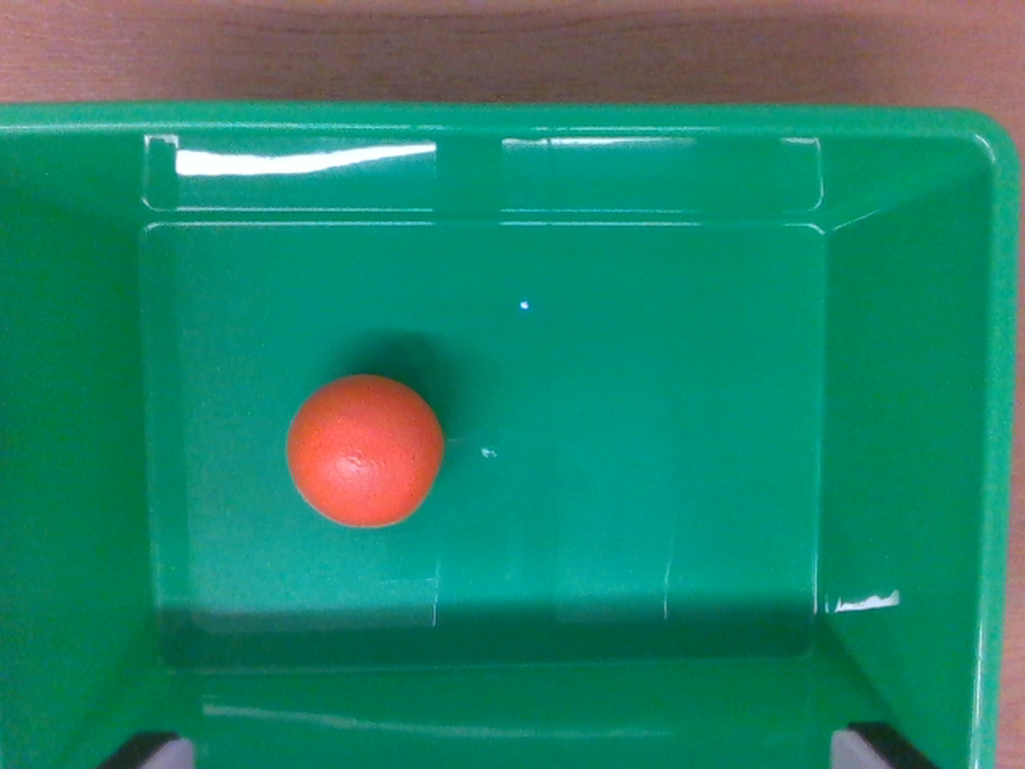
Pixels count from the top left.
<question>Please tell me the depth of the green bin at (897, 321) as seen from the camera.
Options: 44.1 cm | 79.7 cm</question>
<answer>44.1 cm</answer>
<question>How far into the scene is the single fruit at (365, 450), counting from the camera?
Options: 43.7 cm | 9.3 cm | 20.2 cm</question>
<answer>43.7 cm</answer>
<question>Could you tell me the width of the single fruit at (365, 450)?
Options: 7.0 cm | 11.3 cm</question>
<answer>7.0 cm</answer>
